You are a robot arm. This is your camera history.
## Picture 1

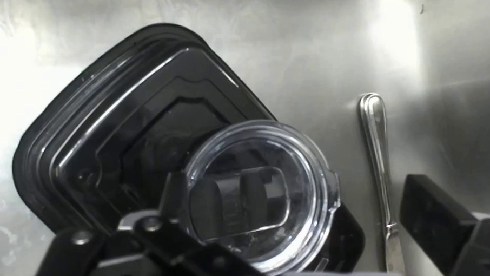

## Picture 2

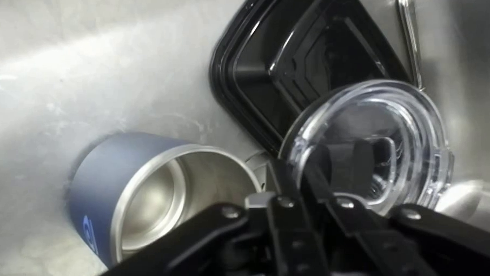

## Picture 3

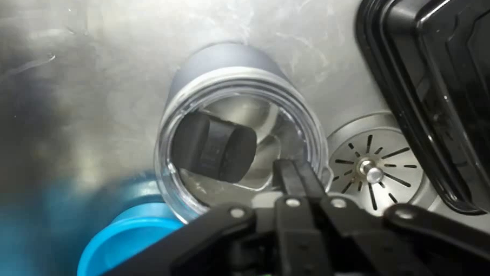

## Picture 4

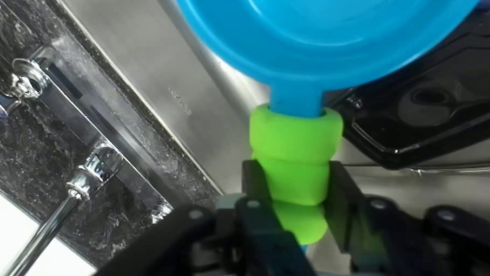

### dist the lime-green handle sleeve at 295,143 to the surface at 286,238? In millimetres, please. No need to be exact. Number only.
57

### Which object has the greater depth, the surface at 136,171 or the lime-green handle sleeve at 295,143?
surface at 136,171

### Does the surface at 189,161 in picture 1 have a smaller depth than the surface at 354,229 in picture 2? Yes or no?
no

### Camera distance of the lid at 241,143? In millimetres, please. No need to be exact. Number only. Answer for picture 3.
207

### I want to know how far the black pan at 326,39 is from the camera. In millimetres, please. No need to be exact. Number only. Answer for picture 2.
314

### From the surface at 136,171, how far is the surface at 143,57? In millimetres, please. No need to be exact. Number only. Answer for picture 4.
128

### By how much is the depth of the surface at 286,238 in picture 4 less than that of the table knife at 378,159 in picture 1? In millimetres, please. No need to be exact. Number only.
231

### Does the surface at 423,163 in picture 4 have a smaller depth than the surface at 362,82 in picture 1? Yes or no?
no

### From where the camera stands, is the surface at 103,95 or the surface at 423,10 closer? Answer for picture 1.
surface at 103,95

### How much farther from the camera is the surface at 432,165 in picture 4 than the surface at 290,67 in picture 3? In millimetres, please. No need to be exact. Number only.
173

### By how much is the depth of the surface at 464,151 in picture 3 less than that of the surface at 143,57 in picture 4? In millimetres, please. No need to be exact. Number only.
104

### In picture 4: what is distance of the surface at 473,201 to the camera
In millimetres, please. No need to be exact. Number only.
459

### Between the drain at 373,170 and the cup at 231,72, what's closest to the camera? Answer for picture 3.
cup

